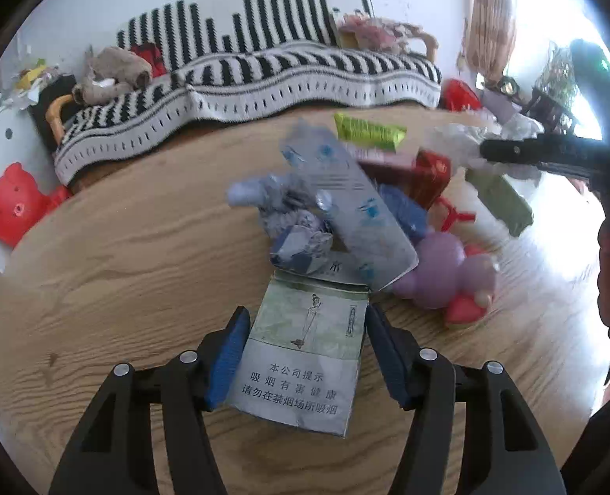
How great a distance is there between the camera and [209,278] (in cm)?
16.1

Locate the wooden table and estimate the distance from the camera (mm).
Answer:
(108,268), 166 mm

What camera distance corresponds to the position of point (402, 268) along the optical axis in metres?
0.115

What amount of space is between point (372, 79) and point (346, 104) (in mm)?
148

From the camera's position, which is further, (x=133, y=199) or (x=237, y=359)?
(x=133, y=199)

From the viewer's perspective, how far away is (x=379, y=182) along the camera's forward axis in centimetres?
16.3

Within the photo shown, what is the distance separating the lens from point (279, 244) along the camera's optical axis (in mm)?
131

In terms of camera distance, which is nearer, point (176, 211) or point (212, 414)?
point (212, 414)

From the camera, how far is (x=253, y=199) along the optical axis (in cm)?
13.9

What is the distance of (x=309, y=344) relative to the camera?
0.108 m

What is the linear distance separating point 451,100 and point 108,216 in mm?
2419

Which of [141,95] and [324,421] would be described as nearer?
[324,421]

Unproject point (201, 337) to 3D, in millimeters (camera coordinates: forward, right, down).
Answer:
(134, -64, 56)

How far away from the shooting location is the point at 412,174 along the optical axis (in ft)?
0.492

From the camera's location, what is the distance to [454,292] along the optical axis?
116 mm

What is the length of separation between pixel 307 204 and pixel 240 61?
33.19 inches

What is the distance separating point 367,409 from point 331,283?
7.5cm

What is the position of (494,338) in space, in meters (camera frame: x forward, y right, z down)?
(0.122, 0.133, 0.064)
